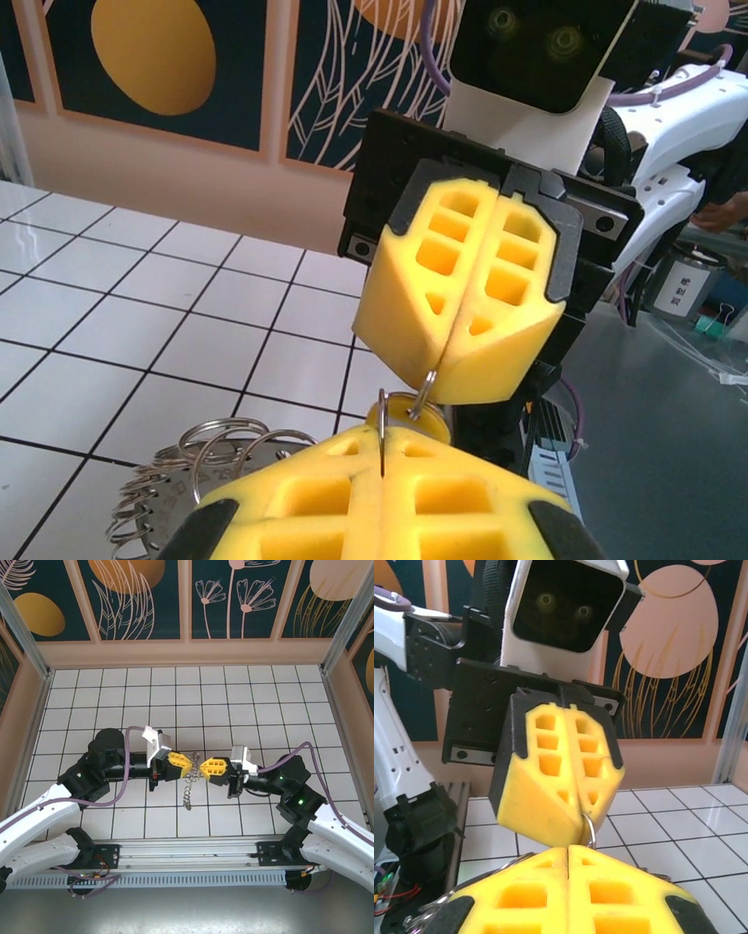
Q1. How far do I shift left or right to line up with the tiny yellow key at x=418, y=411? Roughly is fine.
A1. 1 centimeter to the right, roughly.

